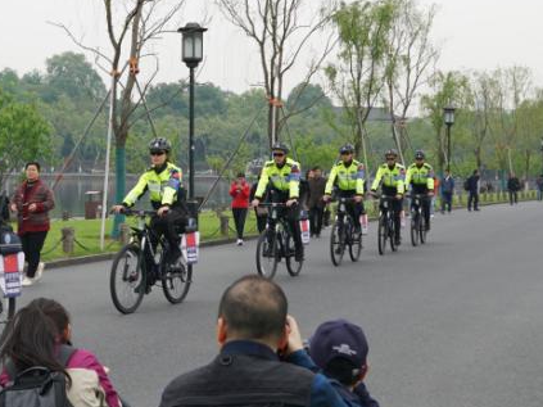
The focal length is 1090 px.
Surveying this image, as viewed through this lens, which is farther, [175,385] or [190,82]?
[190,82]

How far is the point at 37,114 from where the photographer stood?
4866 centimetres

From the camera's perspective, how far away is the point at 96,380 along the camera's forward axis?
14.8 ft

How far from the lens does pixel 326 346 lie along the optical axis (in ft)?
12.1

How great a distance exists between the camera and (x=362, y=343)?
374cm

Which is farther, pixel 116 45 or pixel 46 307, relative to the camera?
pixel 116 45

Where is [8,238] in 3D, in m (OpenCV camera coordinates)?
(-2.46, 0.32, 10.06)

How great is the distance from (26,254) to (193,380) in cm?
1112

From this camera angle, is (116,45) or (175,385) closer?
(175,385)

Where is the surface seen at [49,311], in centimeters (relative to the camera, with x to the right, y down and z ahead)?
(-94, 46, 454)

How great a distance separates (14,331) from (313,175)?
25.2 m

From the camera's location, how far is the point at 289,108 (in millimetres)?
50010

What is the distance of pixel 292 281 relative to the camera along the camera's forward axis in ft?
55.9

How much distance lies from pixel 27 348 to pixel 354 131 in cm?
4692

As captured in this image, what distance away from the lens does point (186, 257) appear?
14.2m

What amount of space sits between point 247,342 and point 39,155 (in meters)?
47.9

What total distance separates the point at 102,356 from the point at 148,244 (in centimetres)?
375

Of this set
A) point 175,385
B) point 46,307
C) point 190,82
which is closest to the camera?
point 175,385

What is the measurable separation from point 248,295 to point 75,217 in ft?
136

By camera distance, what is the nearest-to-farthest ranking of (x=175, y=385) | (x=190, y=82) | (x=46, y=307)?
1. (x=175, y=385)
2. (x=46, y=307)
3. (x=190, y=82)

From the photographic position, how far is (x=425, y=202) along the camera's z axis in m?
27.1

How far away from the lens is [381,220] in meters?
23.5

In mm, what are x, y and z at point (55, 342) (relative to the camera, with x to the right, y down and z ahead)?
(-886, 572, 4434)
